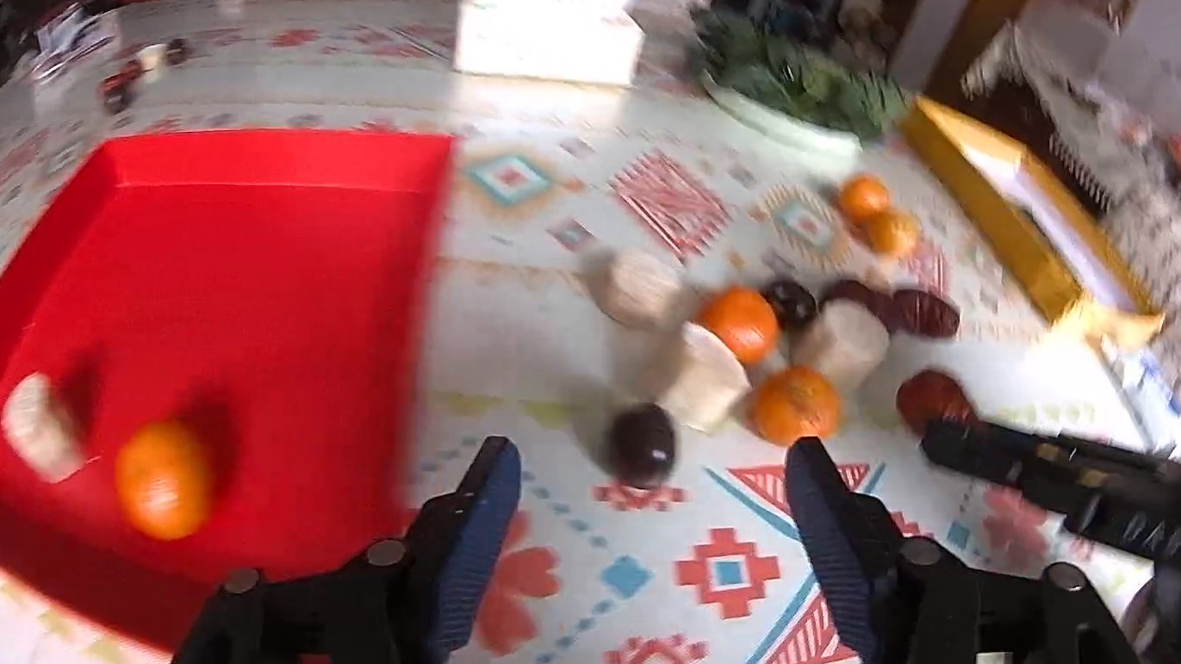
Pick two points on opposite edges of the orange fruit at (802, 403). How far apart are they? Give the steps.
Actual span ≈ 3.5 cm
Edge pixels: (750, 416), (837, 395)
Span in the image = √((837 - 750)² + (416 - 395)²) = 89 px
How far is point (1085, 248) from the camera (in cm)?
47.0
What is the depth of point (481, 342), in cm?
20.0
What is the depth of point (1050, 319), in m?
0.336
